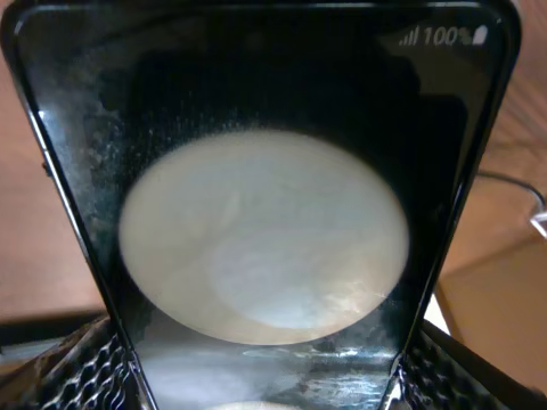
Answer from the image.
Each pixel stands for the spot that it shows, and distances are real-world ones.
Query: Please estimate how far the point at (92, 234) lies from the point at (143, 338).
Result: Approx. 1.2 in.
Query: So how far away from us is the point at (397, 224) in this picture?
Result: Approx. 2.9 in.
Query: More than 1.7 in between the camera and the point at (177, 293)? (Y/N)
Result: Y.
Query: Is the point at (22, 222) or is the point at (143, 338) the farther one from the camera?
Result: The point at (22, 222).
Query: Next, the distance between the point at (22, 222) and the point at (397, 224).
Result: Approx. 7.1 in.
Query: What distance is the point at (92, 234) from the camera at?
Result: Approx. 2.9 in.
